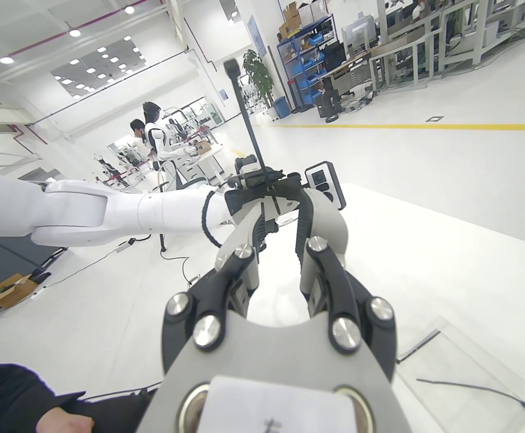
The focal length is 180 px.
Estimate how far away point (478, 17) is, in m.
2.229
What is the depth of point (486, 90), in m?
2.002
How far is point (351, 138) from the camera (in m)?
2.545
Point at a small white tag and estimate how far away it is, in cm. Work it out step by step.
Location: (238, 405)
Edge pixels: (205, 404), (352, 404)
Size in the image = 352 − 205 = 147 px
Physical size ≈ 3.6 cm
Distance = focal length × physical size / size in the image = 180 × 3.6 / 147 = 4.4 cm
